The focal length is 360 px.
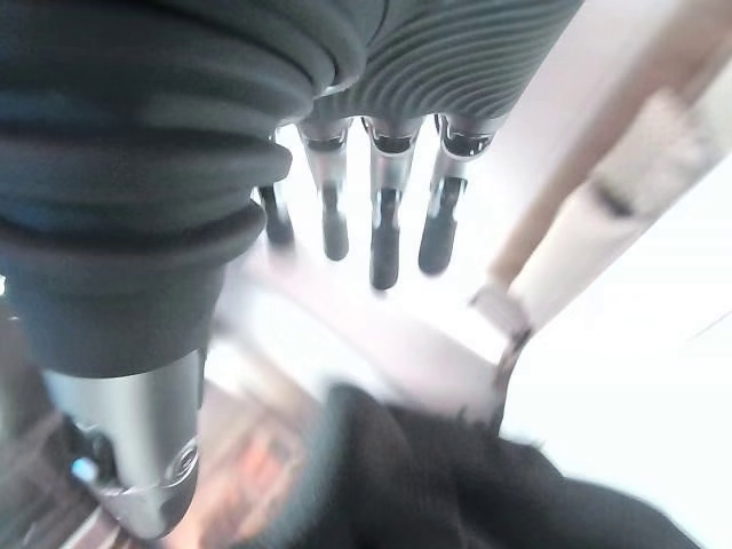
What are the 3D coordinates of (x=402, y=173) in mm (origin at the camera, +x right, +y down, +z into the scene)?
(21, -45, 138)

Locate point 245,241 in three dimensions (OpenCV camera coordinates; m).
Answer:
(-0.017, -0.008, 0.060)

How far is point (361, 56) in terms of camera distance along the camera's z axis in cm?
5.8

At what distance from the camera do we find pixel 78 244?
46 mm

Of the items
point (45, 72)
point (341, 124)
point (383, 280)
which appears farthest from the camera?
point (383, 280)

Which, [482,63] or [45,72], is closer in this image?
[45,72]

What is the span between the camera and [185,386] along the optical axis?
0.07 meters

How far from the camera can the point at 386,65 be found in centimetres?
6.8

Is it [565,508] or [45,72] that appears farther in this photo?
[565,508]

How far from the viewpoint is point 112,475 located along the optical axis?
0.242 feet

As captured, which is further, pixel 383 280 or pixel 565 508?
pixel 383 280

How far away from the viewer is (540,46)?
6.4 cm

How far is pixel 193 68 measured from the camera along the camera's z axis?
0.04 meters

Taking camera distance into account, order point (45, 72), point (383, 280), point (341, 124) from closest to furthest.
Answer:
1. point (45, 72)
2. point (341, 124)
3. point (383, 280)

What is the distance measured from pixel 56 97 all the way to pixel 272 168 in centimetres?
2.8

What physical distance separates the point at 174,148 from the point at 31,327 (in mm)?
40

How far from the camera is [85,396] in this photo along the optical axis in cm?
6.3

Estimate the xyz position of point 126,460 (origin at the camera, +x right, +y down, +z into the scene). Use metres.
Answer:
(-0.045, 0.034, 0.072)

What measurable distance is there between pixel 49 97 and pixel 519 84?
8.1 cm

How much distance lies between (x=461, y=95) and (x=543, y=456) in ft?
0.29

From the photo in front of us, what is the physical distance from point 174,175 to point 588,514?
3.77 inches

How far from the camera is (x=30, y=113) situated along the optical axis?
0.130ft
